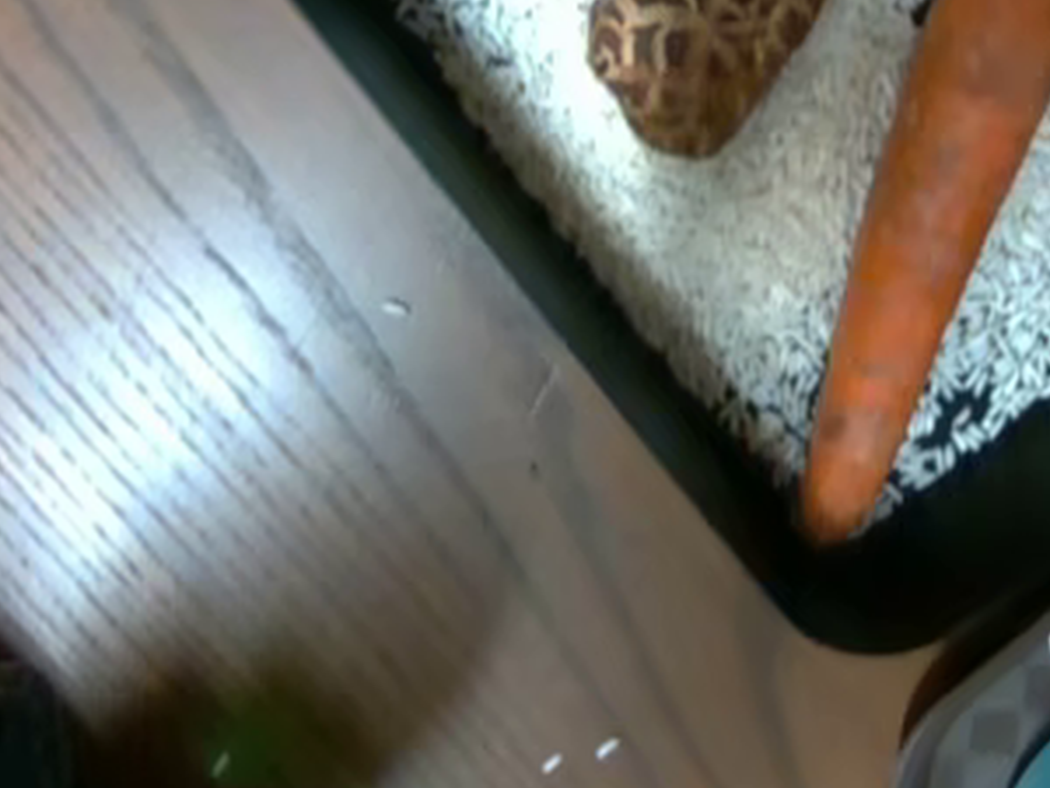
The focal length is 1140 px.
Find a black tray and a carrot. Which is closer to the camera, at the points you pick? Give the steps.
Black tray: pixel (988, 544), depth ≈ 25.1 cm
Carrot: pixel (1002, 15), depth ≈ 21.6 cm
Compare the depths: 21.6 < 25.1
Closer to the camera: carrot
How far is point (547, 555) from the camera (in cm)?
27.2
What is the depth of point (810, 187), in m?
0.250
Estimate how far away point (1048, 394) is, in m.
0.263
